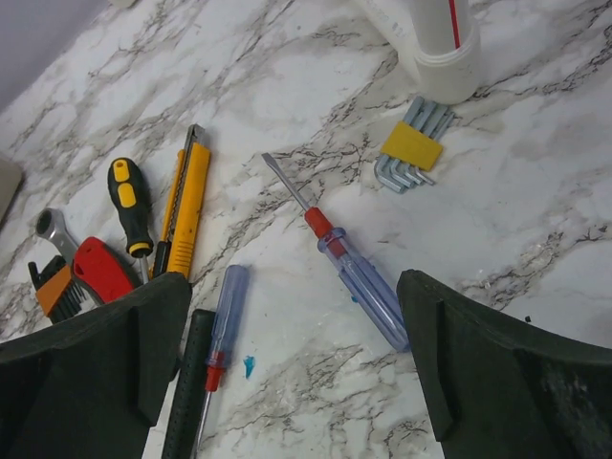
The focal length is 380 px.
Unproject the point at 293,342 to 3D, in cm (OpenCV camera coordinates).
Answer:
(-1.0, 7.2, 24.2)

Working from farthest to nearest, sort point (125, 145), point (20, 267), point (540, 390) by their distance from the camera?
point (20, 267), point (125, 145), point (540, 390)

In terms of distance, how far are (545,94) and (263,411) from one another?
0.833ft

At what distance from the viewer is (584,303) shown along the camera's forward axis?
0.586ft

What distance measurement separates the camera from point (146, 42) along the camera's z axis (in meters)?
0.40

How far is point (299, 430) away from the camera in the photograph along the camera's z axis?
226mm

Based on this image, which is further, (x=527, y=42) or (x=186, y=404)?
(x=186, y=404)

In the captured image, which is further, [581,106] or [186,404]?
[186,404]

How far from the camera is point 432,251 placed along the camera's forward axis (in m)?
0.22

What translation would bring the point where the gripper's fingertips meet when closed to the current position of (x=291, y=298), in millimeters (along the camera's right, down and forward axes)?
(-5, 25, 101)

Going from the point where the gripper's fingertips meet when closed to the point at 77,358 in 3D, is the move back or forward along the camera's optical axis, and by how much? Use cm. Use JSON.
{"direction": "back", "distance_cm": 7.1}

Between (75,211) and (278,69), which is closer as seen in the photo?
(278,69)

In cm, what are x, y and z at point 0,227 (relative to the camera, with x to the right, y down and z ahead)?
(-37.4, -0.5, 45.0)

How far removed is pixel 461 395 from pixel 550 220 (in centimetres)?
14.2

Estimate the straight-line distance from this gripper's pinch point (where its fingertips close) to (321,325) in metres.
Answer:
0.10

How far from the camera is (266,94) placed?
0.998ft

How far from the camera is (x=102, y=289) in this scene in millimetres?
300

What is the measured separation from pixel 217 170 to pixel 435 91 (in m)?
0.18

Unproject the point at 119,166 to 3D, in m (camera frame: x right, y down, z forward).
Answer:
(-0.169, -0.058, 0.333)

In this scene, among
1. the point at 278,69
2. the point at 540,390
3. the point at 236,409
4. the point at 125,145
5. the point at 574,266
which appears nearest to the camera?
the point at 540,390

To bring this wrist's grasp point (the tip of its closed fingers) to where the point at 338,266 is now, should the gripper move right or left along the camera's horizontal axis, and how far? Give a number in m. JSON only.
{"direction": "right", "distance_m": 0.024}

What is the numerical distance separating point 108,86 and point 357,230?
34.9 cm

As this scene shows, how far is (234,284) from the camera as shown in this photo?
26.1 centimetres

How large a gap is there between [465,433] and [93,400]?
8.7 cm

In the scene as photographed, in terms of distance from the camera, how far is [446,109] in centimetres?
23.0

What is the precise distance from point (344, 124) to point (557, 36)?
0.13 m

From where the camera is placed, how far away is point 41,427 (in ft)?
0.22
